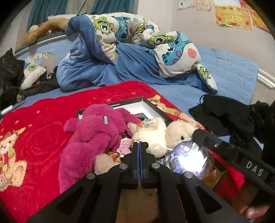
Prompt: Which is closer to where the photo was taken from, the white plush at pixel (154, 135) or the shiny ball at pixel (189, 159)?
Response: The shiny ball.

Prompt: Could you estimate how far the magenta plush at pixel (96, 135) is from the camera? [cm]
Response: Around 14.0 cm.

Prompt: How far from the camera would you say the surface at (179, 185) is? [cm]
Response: Around 6.1 cm.

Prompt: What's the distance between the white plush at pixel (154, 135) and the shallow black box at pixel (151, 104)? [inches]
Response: Around 7.0 in.

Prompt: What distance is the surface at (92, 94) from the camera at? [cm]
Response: Around 43.5 cm.

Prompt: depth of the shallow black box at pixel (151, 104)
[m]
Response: Around 0.312 m.

